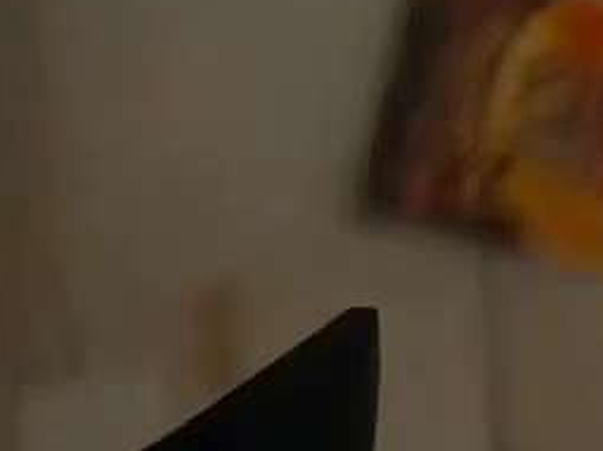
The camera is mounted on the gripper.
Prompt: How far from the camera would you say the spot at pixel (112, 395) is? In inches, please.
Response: 9.1 inches

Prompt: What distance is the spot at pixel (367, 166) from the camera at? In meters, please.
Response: 0.222 meters

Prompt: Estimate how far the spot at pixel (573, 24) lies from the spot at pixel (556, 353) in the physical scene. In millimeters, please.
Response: 99 millimeters

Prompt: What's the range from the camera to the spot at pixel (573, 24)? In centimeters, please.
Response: 20.7 centimeters

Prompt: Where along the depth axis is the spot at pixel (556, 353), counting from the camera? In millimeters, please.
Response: 226 millimeters

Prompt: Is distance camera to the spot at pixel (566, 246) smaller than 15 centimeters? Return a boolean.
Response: False

